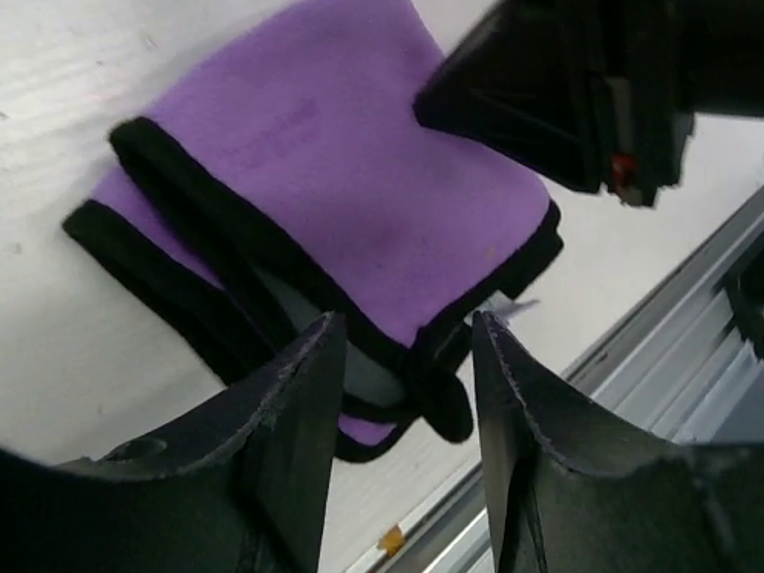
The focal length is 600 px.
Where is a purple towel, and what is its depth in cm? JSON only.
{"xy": [288, 164], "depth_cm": 21.0}
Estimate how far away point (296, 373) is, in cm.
10.0
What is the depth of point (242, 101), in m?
0.20
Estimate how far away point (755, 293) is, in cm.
40.0
